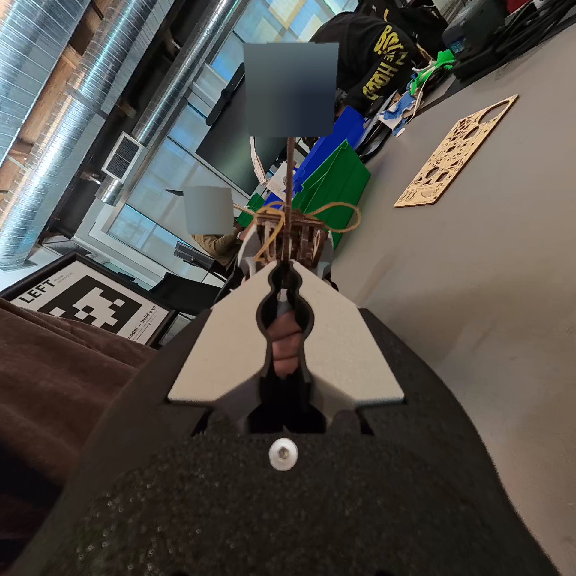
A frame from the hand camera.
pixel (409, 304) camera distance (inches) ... 10.4
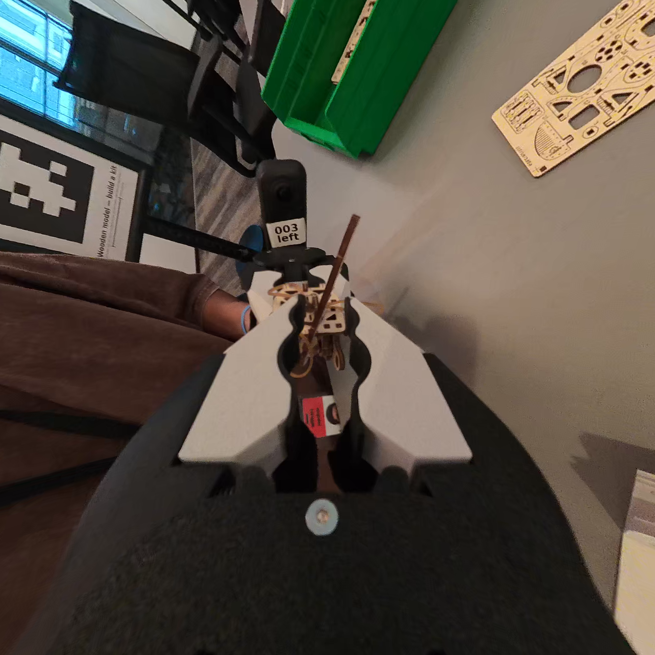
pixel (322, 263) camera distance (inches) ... 10.4
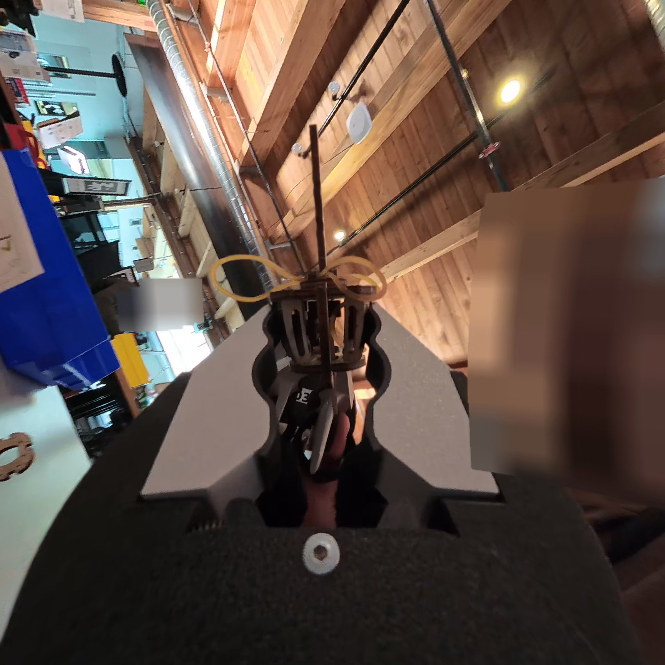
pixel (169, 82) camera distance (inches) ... 183.6
